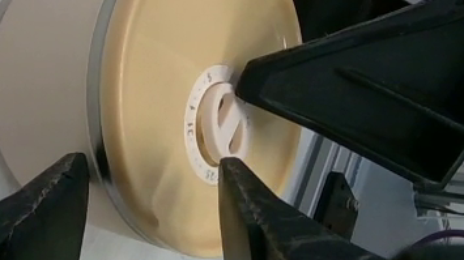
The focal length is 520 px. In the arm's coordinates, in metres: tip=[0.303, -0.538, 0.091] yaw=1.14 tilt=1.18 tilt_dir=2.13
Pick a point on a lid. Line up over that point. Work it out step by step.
Lid: pixel (204, 5)
Going straight down, the gripper lands at: (147, 166)
Error right in the picture ~ 0.025 m
Error up in the picture ~ 0.050 m
Picture right, in the arm's axes = (cos(yaw), sin(yaw)) = (cos(1.14), sin(1.14)) = (0.418, 0.909)
Picture up, in the arm's axes = (-sin(yaw), cos(yaw)) = (-0.909, 0.418)
Move = error right * picture right + error up * picture up = 0.025 * (0.418, 0.909) + 0.050 * (-0.909, 0.418) = (-0.035, 0.044) m
Target = tip + move = (0.303, -0.538) + (-0.035, 0.044) = (0.268, -0.494) m
Length of the move = sqrt((-0.035)**2 + 0.044**2) = 0.056 m
Lined up before the move (within 0.02 m)? 0.056 >= 0.02, so no
